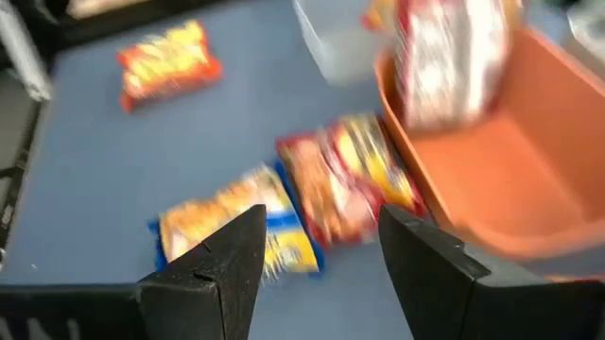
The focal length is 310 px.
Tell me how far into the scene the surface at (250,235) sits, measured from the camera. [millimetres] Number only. 82
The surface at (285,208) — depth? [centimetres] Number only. 26.0
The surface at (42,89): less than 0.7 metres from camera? Yes.
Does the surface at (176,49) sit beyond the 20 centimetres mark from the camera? Yes.
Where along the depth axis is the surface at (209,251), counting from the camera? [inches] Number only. 2.8
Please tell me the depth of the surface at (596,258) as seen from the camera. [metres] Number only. 0.234
